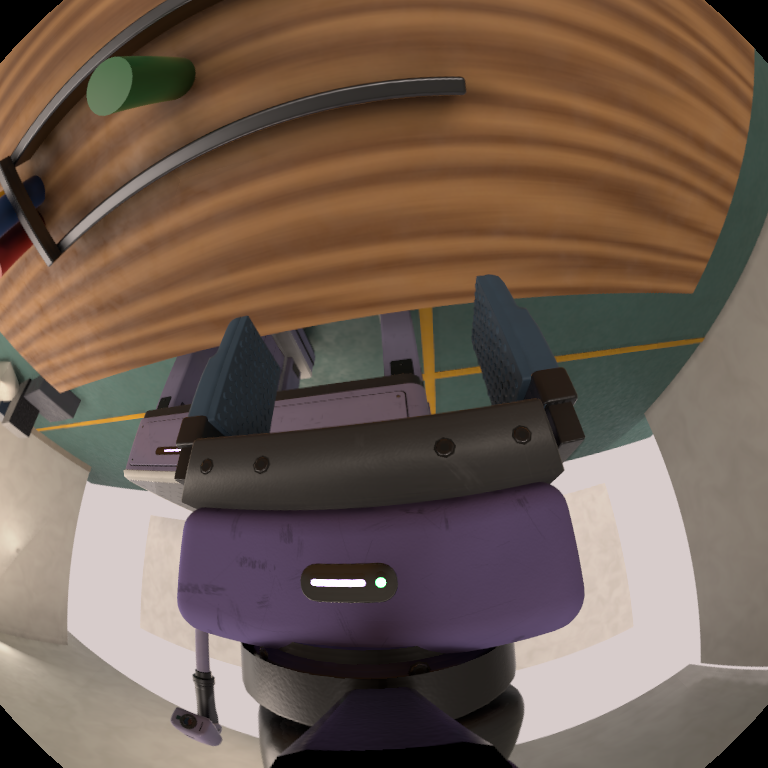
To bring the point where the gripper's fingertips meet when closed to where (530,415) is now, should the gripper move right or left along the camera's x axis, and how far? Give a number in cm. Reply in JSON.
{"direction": "right", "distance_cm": 4.2}

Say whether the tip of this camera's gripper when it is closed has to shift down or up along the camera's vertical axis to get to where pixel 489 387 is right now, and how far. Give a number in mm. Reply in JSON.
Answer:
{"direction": "down", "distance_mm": 27}

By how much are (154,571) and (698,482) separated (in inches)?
410.65

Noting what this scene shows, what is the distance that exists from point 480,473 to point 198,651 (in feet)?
2.488

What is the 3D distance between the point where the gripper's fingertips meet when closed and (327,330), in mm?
1344

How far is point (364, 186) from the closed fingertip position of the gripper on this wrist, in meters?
0.216

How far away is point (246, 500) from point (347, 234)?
0.307 metres

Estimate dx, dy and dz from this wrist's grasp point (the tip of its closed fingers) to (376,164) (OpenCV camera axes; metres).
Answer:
(0.001, -0.188, 0.110)

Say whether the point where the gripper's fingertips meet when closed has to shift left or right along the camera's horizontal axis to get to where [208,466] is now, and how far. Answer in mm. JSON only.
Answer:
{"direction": "left", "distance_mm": 38}

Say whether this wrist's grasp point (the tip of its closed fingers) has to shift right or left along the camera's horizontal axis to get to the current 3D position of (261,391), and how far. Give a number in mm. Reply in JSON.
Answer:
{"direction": "left", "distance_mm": 44}

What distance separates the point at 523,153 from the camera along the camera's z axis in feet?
0.727

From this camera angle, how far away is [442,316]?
1.392 meters

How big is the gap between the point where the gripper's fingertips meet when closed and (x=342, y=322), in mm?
1303

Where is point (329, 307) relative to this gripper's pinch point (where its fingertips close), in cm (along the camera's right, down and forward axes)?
(-6.3, -7.5, 25.5)

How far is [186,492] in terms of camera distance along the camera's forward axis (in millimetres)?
65

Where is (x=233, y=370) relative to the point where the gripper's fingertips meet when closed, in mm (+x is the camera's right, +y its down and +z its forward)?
(-48, 20, -26)

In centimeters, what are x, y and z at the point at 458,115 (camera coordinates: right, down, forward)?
(6.9, -25.0, 19.6)

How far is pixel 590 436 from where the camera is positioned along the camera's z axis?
9.153 ft

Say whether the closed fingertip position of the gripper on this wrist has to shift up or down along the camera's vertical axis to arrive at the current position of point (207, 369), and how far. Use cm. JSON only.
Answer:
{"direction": "down", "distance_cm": 2.0}

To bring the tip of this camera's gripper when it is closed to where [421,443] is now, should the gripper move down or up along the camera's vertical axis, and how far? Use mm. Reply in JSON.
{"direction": "down", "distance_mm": 38}
